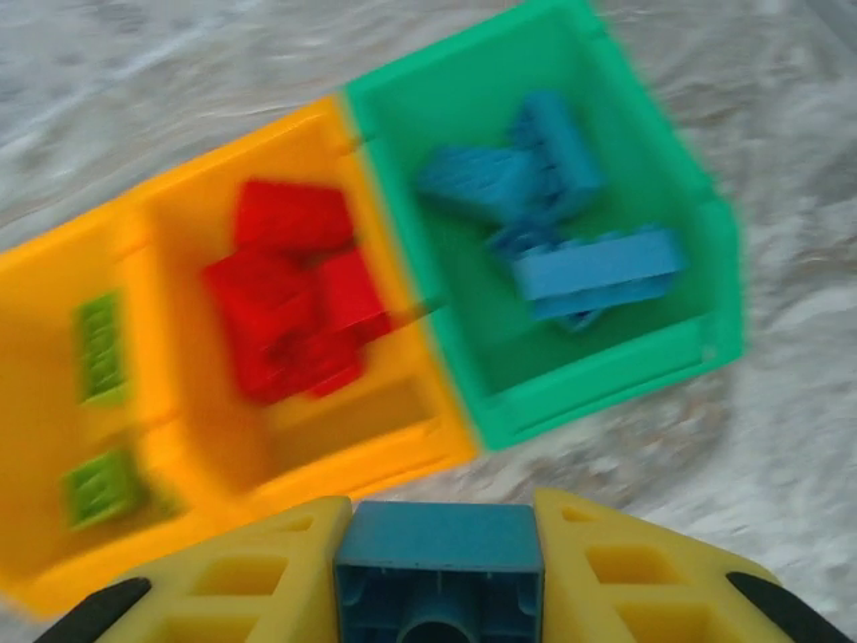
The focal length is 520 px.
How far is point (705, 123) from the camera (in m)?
0.287
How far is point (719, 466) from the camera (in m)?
0.238
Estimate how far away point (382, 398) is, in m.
0.280
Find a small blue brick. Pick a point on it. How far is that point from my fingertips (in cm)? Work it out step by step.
Where the fingertips would meet: pixel (436, 520), depth ~ 9.3 cm
Small blue brick: pixel (542, 130), depth ~ 26.9 cm
Ahead = object depth - fingertip depth = 26.9 - 9.3 = 17.6 cm
Right of the fingertips ~ 5.7 cm
Down from the fingertips ~ -13.4 cm
Straight-line distance = sqrt(ahead**2 + right**2 + down**2) = sqrt(17.6**2 + 5.7**2 + (-13.4)**2) = 22.8 cm
